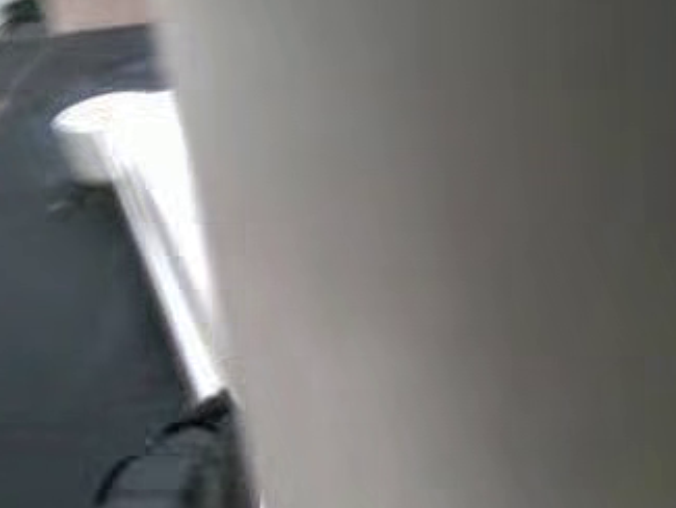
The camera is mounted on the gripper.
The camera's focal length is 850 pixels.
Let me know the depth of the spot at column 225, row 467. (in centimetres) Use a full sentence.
The depth of the spot at column 225, row 467 is 7.9 cm.
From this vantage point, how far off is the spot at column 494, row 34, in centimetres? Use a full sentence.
The spot at column 494, row 34 sits 4.4 cm from the camera.
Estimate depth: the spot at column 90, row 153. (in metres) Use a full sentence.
The estimated depth of the spot at column 90, row 153 from the camera is 0.425 m.
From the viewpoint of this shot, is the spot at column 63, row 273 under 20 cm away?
No
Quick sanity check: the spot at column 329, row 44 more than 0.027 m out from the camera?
Yes
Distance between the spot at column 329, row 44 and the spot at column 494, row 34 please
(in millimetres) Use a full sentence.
The straight-line distance between the spot at column 329, row 44 and the spot at column 494, row 34 is 9 mm.
